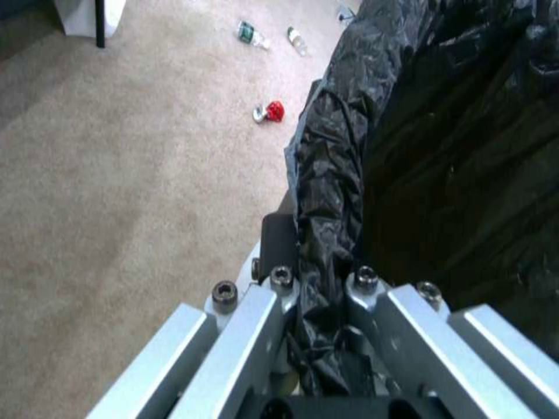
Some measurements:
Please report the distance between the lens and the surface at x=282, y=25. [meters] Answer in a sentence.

Seen from the camera, the surface at x=282, y=25 lies at a depth of 1.681m.

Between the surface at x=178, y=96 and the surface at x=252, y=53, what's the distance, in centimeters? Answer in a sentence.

The segment joining the surface at x=178, y=96 and the surface at x=252, y=53 has a length of 51.4cm.

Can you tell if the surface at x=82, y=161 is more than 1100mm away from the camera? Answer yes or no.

No

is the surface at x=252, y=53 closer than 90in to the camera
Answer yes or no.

Yes

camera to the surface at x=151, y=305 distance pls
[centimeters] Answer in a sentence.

The surface at x=151, y=305 sits 56.2cm from the camera.

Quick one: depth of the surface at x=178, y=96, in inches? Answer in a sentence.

The estimated depth of the surface at x=178, y=96 from the camera is 36.7in.

